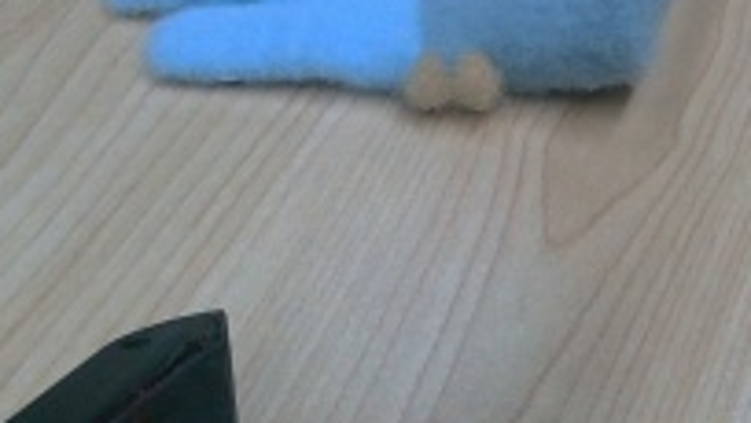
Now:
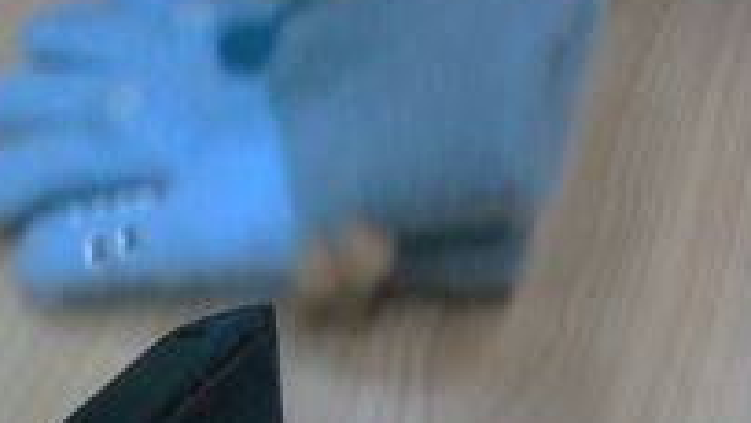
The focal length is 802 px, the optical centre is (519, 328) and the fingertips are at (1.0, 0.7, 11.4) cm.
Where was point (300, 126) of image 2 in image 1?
out of view
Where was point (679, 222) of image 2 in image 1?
out of view
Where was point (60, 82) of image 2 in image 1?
out of view
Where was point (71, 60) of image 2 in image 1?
out of view
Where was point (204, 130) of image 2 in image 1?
out of view
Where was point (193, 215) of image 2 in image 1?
[323, 23]
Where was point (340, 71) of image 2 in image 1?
out of view
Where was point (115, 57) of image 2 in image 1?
out of view
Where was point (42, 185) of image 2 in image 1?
out of view
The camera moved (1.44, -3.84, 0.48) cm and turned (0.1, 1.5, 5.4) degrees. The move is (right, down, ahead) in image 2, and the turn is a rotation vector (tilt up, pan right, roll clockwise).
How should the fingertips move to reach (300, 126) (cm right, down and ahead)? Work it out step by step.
In image 1: out of view, so can't triangulate
Depth by eye: about 15.8 cm
Right of the camera = (x - centre x) * depth / focal length = (300 - 519) * 15.8 / 802 = -4.3 cm
Down from the camera = (y - centre y) * depth / focal length = (126 - 328) * 15.8 / 802 = -4.0 cm
Offset = (right, down, depth) - fingertips = (-4.3, -4.0, 15.8) - (1.0, 0.7, 11.4) = (-5.3, -4.7, 4.4) cm
Would closing now pinch that exact spot? no
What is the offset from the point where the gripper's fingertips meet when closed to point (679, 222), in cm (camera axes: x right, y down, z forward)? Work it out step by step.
In image 1: out of view, so can't triangulate
Depth by eye: about 15.8 cm
Right of the camera = (x - centre x) * depth / focal length = (679 - 519) * 15.8 / 802 = 3.2 cm
Down from the camera = (y - centre y) * depth / focal length = (222 - 328) * 15.8 / 802 = -2.1 cm
Offset = (right, down, depth) - fingertips = (3.2, -2.1, 15.8) - (1.0, 0.7, 11.4) = (2.2, -2.8, 4.4) cm
Would closing now pinch that exact spot? no
